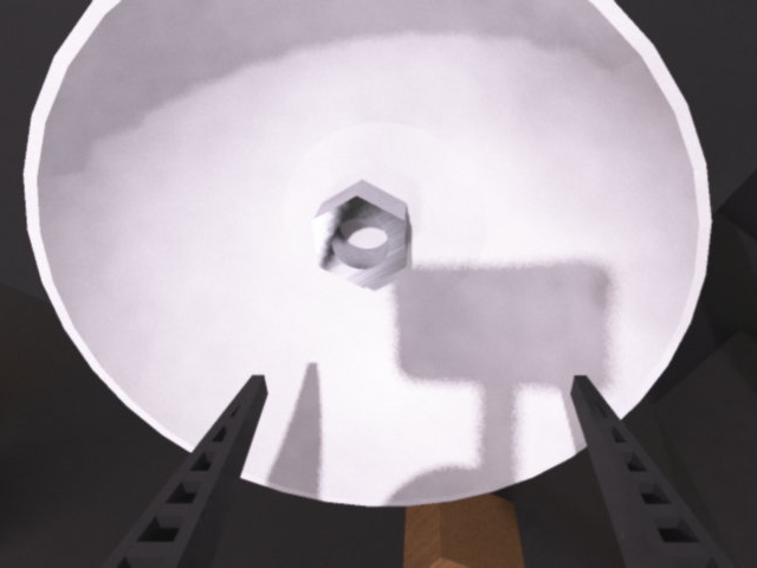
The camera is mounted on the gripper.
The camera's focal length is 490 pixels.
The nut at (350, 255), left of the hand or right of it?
Confirmed: left.
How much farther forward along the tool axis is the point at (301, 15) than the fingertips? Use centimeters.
Estimated 3.7 centimeters.
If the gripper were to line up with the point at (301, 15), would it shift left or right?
That's left.
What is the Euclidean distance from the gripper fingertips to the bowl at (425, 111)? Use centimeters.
That's about 9.1 centimeters.
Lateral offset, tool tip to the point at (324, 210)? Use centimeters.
I'd say 3.4 centimeters to the left.
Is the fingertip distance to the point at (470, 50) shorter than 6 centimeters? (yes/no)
no
